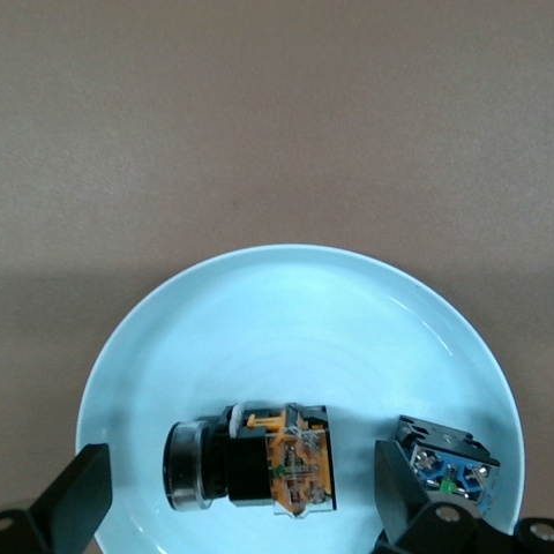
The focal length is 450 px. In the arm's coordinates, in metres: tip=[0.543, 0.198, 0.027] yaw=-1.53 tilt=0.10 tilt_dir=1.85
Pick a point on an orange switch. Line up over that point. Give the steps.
Orange switch: at (259, 471)
Going straight down, the gripper lands at: (248, 441)
Error right in the image: about 0.004 m
Error up in the image: about -0.011 m
Image right, in the arm's axes = (cos(yaw), sin(yaw)) = (cos(-1.53), sin(-1.53)) = (0.041, -0.999)
Image up, in the arm's axes = (-sin(yaw), cos(yaw)) = (0.999, 0.041)
Move = error right * image right + error up * image up = 0.004 * (0.041, -0.999) + (-0.011) * (0.999, 0.041) = (-0.011, -0.004) m
New position = tip + move = (0.543, 0.198) + (-0.011, -0.004) = (0.532, 0.194) m
Distance to move = sqrt((-0.011)^2 + (-0.004)^2) = 0.012 m
Lined up to begin with (within 0.02 m)? 0.012 < 0.02, so yes
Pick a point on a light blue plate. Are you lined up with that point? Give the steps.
Light blue plate: at (293, 312)
Going straight down, the gripper lands at: (248, 441)
Error right in the image: about 0.017 m
Error up in the image: about 0.045 m
Image right, in the arm's axes = (cos(yaw), sin(yaw)) = (cos(-1.53), sin(-1.53)) = (0.041, -0.999)
Image up, in the arm's axes = (-sin(yaw), cos(yaw)) = (0.999, 0.041)
Move = error right * image right + error up * image up = 0.017 * (0.041, -0.999) + 0.045 * (0.999, 0.041) = (0.046, -0.015) m
New position = tip + move = (0.543, 0.198) + (0.046, -0.015) = (0.589, 0.183) m
Distance to move = sqrt(0.046^2 + (-0.015)^2) = 0.048 m
Lined up (within 0.02 m)? 0.048 >= 0.02, so no
